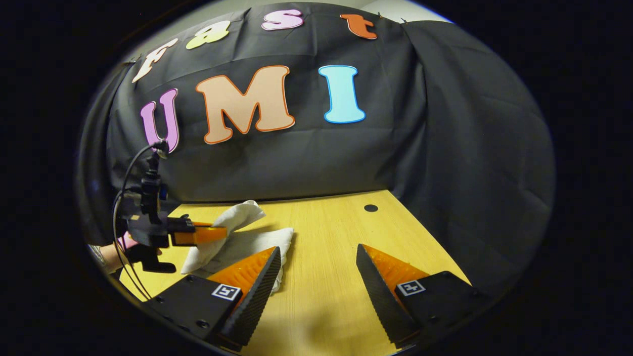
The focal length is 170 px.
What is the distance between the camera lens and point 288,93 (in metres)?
0.568

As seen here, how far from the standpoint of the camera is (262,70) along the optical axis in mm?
497

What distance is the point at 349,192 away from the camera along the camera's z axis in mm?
738

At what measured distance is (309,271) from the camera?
35.2cm

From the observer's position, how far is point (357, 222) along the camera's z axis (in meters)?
0.536

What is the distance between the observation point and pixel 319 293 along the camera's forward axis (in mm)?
281

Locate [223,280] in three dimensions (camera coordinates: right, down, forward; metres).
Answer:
(-0.062, 0.077, 0.073)

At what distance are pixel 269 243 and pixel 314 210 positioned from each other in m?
0.273

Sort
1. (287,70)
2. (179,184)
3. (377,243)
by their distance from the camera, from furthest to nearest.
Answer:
1. (179,184)
2. (287,70)
3. (377,243)

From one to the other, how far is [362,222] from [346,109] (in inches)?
19.68

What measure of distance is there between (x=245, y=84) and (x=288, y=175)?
48.9 cm

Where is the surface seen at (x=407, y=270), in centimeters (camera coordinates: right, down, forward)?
(6.7, 7.6, 8.6)

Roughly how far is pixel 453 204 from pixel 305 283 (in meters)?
0.714

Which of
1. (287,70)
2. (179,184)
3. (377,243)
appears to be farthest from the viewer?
(179,184)

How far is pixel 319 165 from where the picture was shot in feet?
2.219

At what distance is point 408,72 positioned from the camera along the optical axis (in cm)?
51.3

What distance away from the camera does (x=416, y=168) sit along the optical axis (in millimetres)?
680

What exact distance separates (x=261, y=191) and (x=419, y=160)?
773mm

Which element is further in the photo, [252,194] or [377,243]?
[252,194]

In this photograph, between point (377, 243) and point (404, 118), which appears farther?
point (404, 118)

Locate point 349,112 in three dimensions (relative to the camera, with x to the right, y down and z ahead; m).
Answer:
(0.135, -0.303, 0.600)

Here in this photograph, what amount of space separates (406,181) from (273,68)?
0.837 metres

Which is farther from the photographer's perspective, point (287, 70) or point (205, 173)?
point (205, 173)
